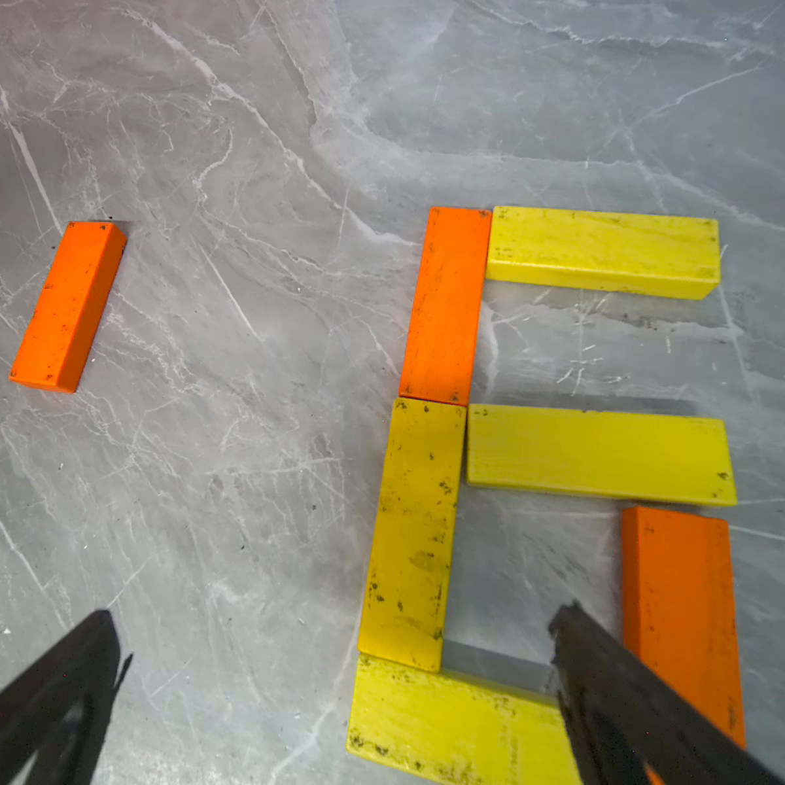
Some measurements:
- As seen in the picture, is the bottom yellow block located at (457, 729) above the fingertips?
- no
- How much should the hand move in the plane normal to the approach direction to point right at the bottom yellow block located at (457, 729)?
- 3.9 cm to the right / 7.3 cm down
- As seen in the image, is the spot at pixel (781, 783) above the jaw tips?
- no
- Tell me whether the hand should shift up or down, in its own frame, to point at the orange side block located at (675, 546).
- down
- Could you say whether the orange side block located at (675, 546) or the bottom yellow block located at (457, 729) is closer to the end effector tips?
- the bottom yellow block
